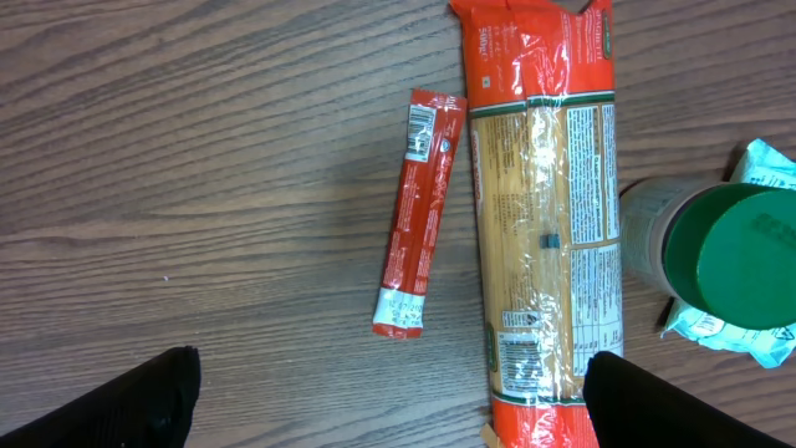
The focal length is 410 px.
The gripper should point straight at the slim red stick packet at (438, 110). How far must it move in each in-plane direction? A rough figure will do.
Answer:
Right by 3 centimeters and up by 3 centimeters.
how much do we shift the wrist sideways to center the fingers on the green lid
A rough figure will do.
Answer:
Right by 15 centimeters.
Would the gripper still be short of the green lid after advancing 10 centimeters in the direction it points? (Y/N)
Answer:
N.
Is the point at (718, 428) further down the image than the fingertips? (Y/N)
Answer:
Y.
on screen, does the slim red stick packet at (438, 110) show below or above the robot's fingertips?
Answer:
Above.
